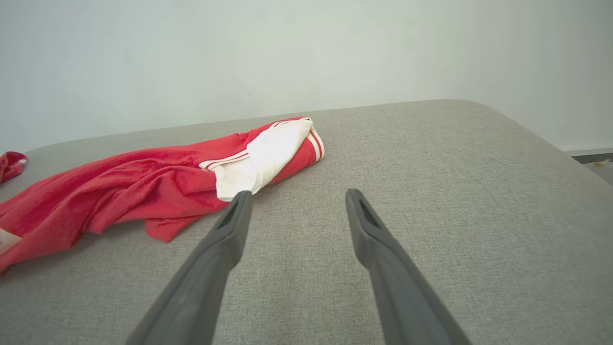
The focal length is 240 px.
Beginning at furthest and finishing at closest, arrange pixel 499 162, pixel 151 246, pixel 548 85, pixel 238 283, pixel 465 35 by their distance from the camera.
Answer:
1. pixel 548 85
2. pixel 465 35
3. pixel 499 162
4. pixel 151 246
5. pixel 238 283

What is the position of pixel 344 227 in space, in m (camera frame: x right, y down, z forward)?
(0.036, 0.036, 0.226)

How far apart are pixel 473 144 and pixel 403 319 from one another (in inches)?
13.07

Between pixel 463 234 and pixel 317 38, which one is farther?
pixel 317 38

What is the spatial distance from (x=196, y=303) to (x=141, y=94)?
0.756 meters

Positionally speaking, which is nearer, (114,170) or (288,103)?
(114,170)

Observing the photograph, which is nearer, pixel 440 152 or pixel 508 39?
pixel 440 152

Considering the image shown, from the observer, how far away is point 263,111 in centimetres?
65.3

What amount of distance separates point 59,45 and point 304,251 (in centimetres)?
81.4

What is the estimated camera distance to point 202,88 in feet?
2.016

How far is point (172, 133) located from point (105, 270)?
288 millimetres

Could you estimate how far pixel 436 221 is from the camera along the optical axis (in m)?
0.220

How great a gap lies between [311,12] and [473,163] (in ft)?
1.574

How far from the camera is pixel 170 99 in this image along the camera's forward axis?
0.630m

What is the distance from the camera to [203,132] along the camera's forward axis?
423 millimetres

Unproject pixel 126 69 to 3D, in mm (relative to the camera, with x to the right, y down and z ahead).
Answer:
(-465, -310, 581)

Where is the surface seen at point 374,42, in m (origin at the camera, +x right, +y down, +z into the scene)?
(0.161, -0.357, 0.556)

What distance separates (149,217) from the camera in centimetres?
22.8

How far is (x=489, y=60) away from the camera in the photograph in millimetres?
576

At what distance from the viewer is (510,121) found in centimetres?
36.9

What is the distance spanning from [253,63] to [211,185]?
468 mm

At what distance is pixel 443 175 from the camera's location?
0.265 metres

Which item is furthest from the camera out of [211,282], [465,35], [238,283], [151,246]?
[465,35]
